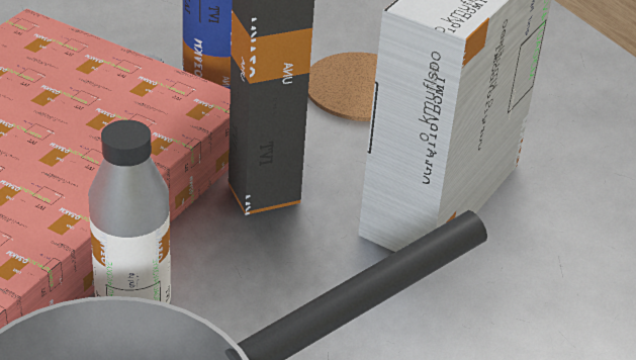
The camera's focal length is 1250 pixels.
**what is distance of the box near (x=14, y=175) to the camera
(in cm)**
86.8cm

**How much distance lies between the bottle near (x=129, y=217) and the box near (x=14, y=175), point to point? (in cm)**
14.9cm

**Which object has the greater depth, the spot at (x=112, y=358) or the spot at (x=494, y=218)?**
the spot at (x=494, y=218)

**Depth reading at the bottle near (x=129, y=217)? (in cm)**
75.9cm

